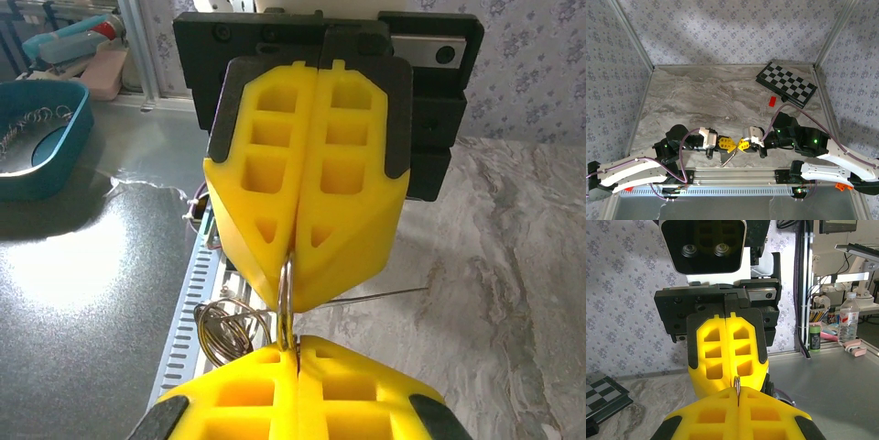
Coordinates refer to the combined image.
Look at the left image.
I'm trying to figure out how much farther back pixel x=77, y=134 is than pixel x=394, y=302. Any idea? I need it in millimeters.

Approximately 108 mm.

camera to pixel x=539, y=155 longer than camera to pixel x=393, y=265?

Yep

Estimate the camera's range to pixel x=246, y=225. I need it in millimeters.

About 81 mm from the camera.

